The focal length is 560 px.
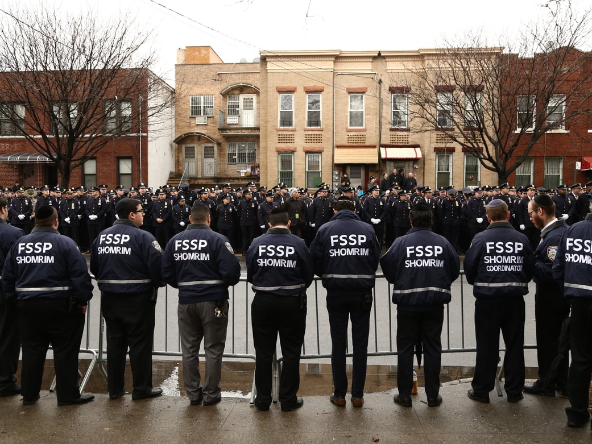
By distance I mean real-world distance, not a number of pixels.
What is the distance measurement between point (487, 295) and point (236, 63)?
32615mm

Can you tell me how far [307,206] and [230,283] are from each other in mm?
13810

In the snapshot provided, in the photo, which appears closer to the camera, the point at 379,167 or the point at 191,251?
the point at 191,251

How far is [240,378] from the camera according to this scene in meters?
6.64

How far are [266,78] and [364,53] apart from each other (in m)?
5.62

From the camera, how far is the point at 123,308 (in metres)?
5.66

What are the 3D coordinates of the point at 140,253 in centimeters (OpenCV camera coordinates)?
(-160, 32, 574)

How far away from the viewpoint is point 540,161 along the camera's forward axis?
30.4m

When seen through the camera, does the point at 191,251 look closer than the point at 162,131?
Yes

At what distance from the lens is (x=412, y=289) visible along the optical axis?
217 inches

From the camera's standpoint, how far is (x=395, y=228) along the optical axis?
18.7 metres

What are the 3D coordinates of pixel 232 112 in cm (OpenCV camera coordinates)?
(-412, -710, 3615)

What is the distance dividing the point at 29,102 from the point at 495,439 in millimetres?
24169

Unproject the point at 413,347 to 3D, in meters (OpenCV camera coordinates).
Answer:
(1.17, 1.26, 5.62)

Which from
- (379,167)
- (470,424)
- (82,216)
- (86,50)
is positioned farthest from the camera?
(379,167)

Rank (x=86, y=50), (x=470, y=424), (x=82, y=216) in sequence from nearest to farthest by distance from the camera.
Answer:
(x=470, y=424)
(x=82, y=216)
(x=86, y=50)

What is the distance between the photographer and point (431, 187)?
30833 millimetres

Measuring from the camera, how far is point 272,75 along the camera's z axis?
104ft

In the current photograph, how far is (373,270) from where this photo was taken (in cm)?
582

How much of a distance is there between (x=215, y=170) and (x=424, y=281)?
104ft

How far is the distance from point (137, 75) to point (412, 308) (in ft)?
73.3

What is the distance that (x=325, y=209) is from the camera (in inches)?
745
